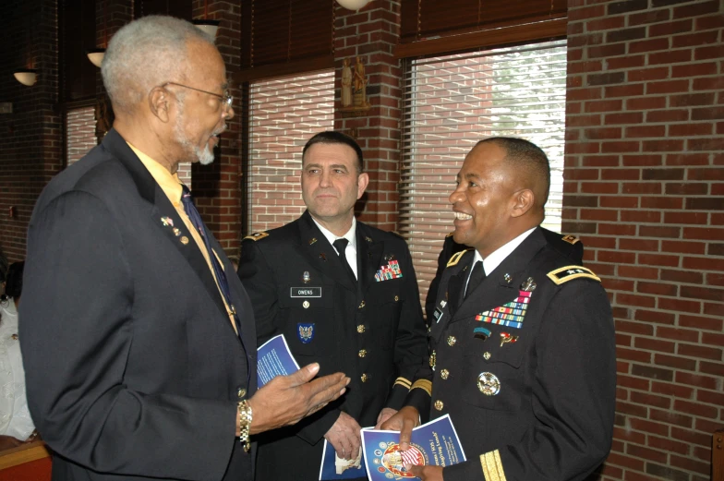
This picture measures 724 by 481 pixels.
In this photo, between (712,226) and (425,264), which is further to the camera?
(425,264)

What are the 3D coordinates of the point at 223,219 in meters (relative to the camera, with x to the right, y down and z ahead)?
(-1.34, -0.21, 5.04)

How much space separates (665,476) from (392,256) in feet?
6.53

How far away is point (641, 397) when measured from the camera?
2.92 m

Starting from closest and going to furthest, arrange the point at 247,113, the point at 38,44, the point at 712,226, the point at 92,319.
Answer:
the point at 92,319, the point at 712,226, the point at 247,113, the point at 38,44

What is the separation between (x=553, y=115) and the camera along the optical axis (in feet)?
11.0

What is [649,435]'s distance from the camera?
9.53ft

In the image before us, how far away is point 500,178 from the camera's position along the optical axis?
5.34ft

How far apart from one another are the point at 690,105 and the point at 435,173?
1694mm

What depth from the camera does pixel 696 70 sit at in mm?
2678

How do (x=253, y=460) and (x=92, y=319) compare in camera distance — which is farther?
(x=253, y=460)

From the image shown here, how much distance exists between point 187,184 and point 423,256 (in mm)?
2867

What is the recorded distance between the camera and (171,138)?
1.34 meters

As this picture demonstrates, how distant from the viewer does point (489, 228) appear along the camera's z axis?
1672mm

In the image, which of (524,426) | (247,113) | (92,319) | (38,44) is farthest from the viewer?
(38,44)

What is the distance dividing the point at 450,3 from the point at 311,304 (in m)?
2.66

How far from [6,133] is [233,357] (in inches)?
336

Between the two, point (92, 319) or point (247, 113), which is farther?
point (247, 113)

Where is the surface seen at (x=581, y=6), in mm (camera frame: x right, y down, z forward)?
(1272, -1355, 3018)

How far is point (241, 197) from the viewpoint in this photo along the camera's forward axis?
5160 millimetres

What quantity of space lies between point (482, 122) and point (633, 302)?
1.56m

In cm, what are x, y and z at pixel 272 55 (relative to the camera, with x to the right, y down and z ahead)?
(-82, -170, 480)

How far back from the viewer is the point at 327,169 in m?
2.35
